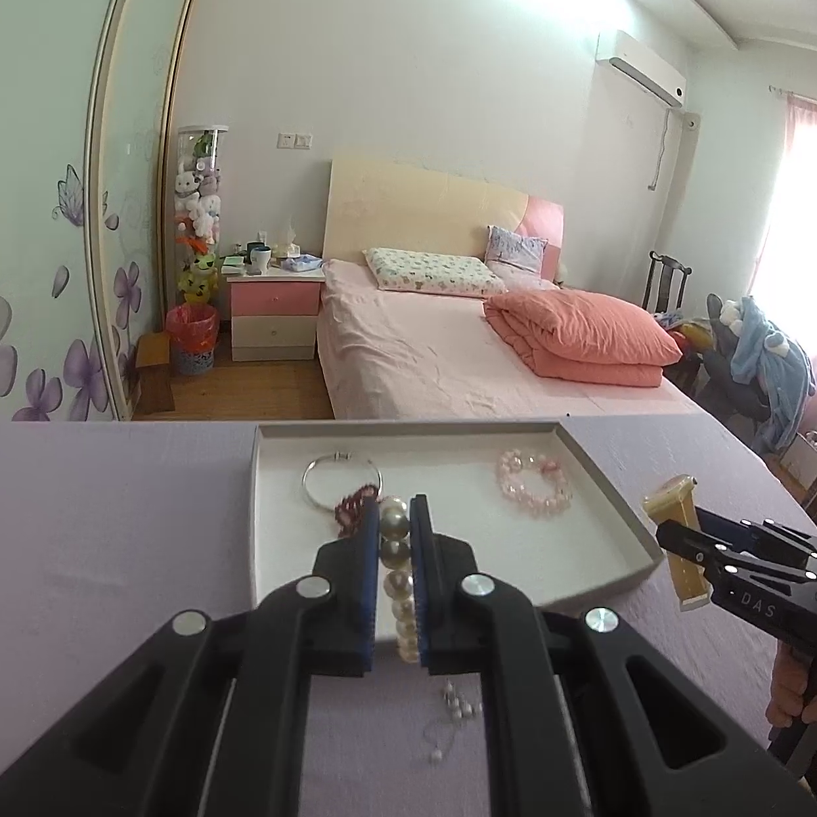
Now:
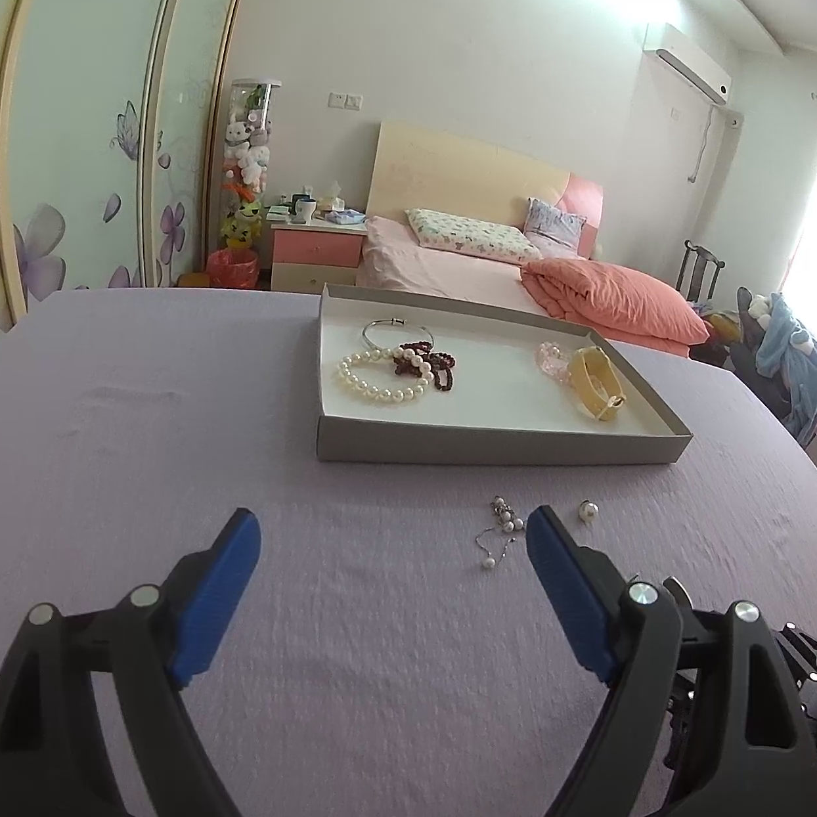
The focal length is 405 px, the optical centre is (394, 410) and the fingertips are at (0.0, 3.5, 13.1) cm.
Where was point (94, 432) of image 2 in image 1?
[54, 632]
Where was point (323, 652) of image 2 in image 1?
out of view
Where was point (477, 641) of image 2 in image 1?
out of view
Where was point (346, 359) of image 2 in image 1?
[284, 524]
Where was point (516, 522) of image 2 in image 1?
[464, 709]
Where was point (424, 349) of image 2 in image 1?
[369, 497]
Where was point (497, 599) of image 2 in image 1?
[445, 785]
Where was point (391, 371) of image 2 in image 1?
[333, 534]
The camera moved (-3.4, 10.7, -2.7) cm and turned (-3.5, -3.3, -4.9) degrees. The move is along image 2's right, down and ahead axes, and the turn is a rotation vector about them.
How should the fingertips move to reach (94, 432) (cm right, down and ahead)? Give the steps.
Same point in image 1: (54, 632)
Lens distortion: too large to triangulate
Estimated depth ~ 21.9 cm
Right of the camera ~ -20.4 cm
Down from the camera ~ 1.5 cm
Offset = (right, down, depth) - fingertips = (-20.4, 1.5, 21.9) - (0.0, 3.5, 13.1) = (-20.4, -2.0, 8.8) cm
If I closed now, would that point be between the fingertips? no
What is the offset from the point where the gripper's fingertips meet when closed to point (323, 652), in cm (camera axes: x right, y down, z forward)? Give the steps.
Same point in image 1: out of view, so can't triangulate
Estimated depth ~ 15.5 cm
Right of the camera ~ -3.1 cm
Down from the camera ~ 10.8 cm
Offset = (right, down, depth) - fingertips = (-3.1, 10.8, 15.5) - (0.0, 3.5, 13.1) = (-3.1, 7.3, 2.4) cm
If I closed now, would that point be between the fingertips? no
